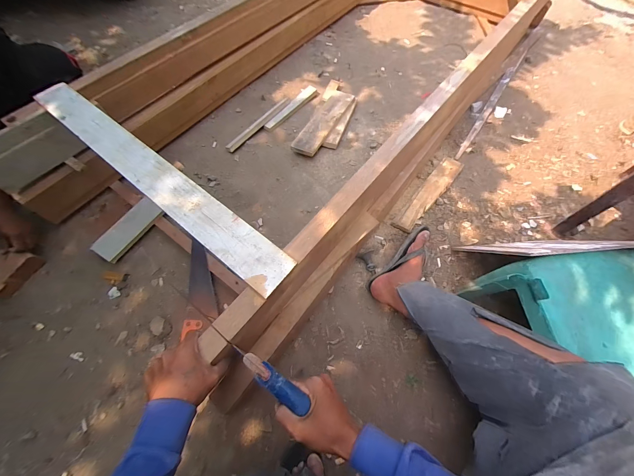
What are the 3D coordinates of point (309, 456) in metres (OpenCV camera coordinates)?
(-0.017, 0.480, 0.605)

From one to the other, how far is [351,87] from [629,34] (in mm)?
1365

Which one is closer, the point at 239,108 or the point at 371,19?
the point at 239,108

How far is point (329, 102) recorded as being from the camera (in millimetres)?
1086

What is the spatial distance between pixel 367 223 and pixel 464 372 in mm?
387

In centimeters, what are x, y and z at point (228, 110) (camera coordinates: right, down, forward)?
(-35.1, -50.6, 109.3)

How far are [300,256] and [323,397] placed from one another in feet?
0.80

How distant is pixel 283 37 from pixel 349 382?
4.270 feet

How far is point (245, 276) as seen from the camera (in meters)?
0.51

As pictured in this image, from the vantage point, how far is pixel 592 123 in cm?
107.3

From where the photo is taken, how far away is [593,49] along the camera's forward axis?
1243 mm

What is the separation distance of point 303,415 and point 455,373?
14.20 inches

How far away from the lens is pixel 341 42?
4.206 feet

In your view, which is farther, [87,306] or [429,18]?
[429,18]

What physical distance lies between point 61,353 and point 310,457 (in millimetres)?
674

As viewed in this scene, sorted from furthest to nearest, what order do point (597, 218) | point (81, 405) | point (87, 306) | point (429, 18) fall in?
point (429, 18)
point (597, 218)
point (87, 306)
point (81, 405)

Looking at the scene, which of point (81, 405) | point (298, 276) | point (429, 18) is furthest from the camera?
point (429, 18)

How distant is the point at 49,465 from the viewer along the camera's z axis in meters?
0.59

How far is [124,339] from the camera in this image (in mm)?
727

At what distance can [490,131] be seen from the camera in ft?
3.48

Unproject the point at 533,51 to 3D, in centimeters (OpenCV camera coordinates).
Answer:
(98.0, -84.4, 124.7)

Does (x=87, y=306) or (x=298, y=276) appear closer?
(x=298, y=276)

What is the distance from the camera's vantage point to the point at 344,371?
0.71 metres
